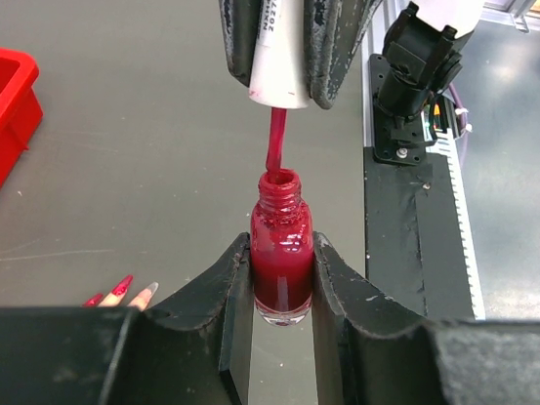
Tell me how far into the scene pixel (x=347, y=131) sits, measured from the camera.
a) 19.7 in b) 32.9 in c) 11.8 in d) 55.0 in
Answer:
a) 19.7 in
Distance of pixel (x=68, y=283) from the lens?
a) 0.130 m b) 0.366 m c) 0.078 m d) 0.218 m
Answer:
b) 0.366 m
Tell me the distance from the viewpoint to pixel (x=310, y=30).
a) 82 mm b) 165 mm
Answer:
a) 82 mm
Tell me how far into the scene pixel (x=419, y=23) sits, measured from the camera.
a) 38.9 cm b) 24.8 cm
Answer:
a) 38.9 cm
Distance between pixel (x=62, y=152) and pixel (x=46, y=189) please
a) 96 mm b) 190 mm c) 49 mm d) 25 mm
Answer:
c) 49 mm
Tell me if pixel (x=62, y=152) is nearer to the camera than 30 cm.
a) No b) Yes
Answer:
a) No
